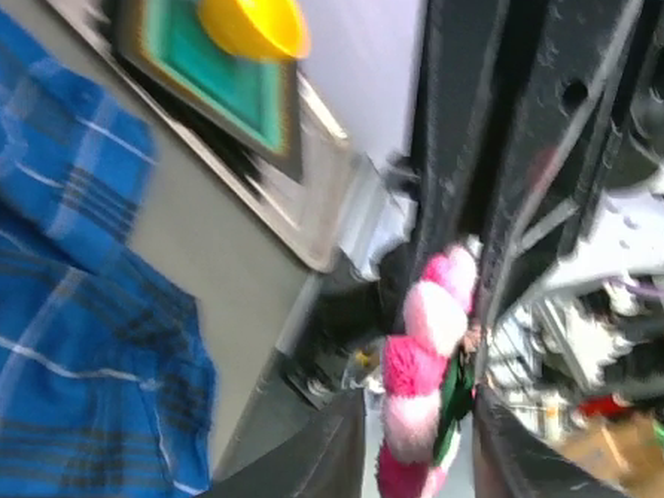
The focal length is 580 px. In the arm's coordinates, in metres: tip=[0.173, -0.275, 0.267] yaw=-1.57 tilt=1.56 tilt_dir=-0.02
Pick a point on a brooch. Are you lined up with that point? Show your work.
Brooch: at (419, 376)
Spot straight below the gripper: (414, 399)
Offset right in the image ≈ -0.023 m
Offset up in the image ≈ -0.012 m, after correcting for the viewing angle (in raw pixels, the point is above the landing spot)
Image right, in the arm's axes = (cos(yaw), sin(yaw)) = (cos(-1.57), sin(-1.57)) = (0.001, -1.000)
Image up, in the arm's axes = (-sin(yaw), cos(yaw)) = (1.000, 0.001)
Move = offset right × image right + offset up × image up = -0.023 × (0.001, -1.000) + (-0.012) × (1.000, 0.001) = (-0.012, 0.023) m
New position = tip + move = (0.173, -0.275) + (-0.012, 0.023) = (0.161, -0.252) m
Distance to move = √((-0.012)² + 0.023²) = 0.026 m
Lined up (within 0.02 m)? 0.026 ≥ 0.02, so no
